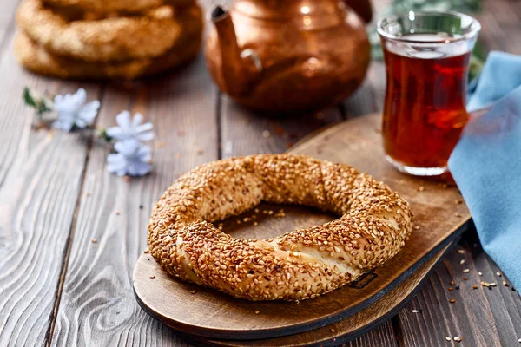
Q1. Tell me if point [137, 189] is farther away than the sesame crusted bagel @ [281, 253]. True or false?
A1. True.

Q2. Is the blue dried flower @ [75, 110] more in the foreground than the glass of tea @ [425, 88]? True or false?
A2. False.

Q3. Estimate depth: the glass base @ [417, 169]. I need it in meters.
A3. Roughly 0.630 m from the viewpoint.

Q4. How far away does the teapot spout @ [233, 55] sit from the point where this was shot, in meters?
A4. Looks like 0.686 m.

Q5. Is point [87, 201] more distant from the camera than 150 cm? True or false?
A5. False.

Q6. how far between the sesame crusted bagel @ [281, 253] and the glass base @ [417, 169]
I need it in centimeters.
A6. 14.3 cm

